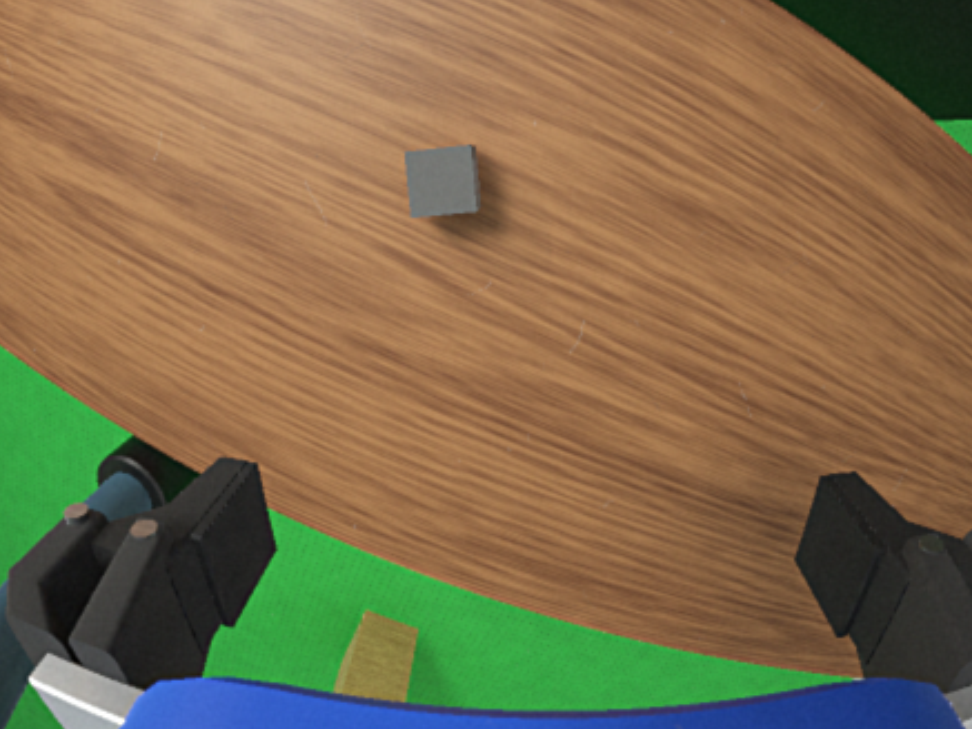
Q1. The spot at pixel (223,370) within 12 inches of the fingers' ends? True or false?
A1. false

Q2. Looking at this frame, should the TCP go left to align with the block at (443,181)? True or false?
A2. true

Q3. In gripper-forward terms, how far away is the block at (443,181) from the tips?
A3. Approximately 29.4 centimeters.

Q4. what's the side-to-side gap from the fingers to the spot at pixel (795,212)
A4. My estimate is 20.7 centimeters to the right.

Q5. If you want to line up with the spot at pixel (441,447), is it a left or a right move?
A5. Left, judging by the image.

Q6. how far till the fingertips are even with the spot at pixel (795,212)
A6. Still 34.5 centimeters.

